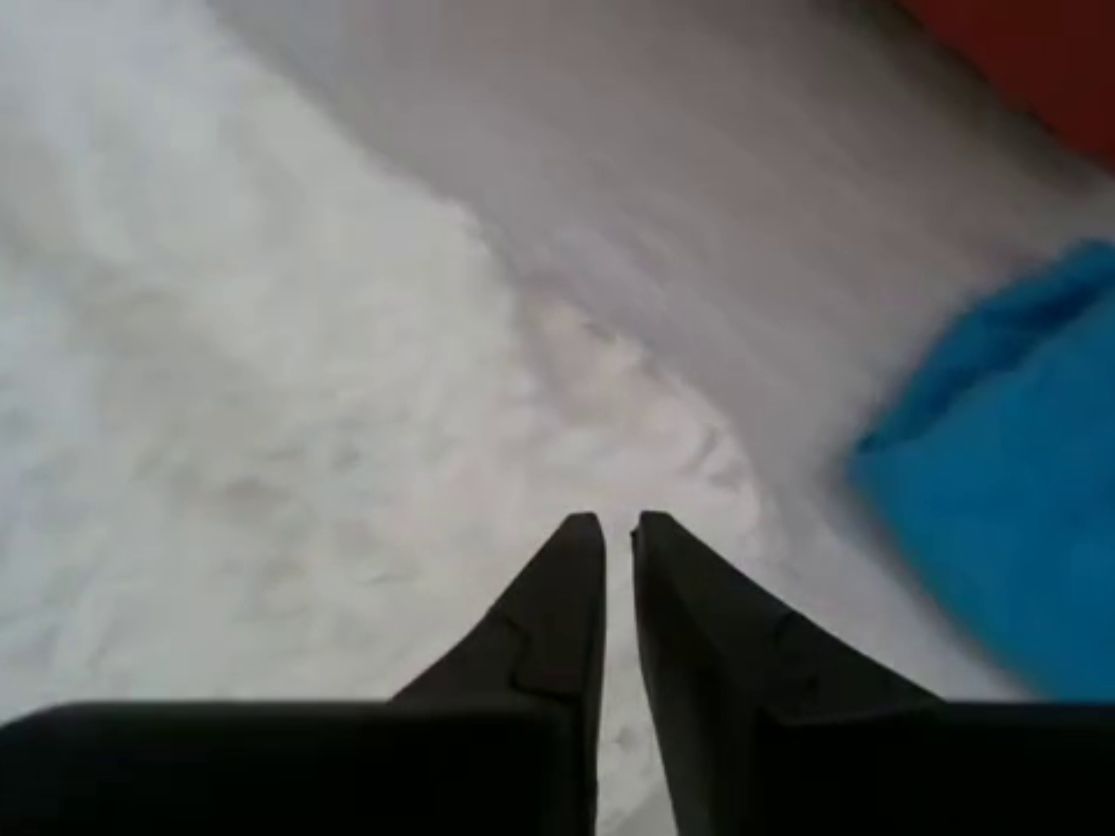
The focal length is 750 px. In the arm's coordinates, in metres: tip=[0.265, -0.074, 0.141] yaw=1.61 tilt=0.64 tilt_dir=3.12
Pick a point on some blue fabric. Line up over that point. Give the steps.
Blue fabric: pixel (1069, 460)
Going straight down, the gripper lands at: (557, 596)
Gap right in the image ≈ 0.162 m
Gap up in the image ≈ 0.041 m
Image right, in the arm's axes = (cos(yaw), sin(yaw)) = (cos(1.61), sin(1.61)) = (-0.039, 0.999)
Image up, in the arm's axes = (-sin(yaw), cos(yaw)) = (-0.999, -0.039)
Move = gap right · image right + gap up · image up = 0.162 · (-0.039, 0.999) + 0.041 · (-0.999, -0.039) = (-0.047, 0.160) m
Target = tip + move = (0.265, -0.074) + (-0.047, 0.160) = (0.218, 0.086) m
Length of the move = √((-0.047)² + 0.160²) = 0.167 m
Lined up before the move (within 0.02 m)? 0.167 ≥ 0.02, so no
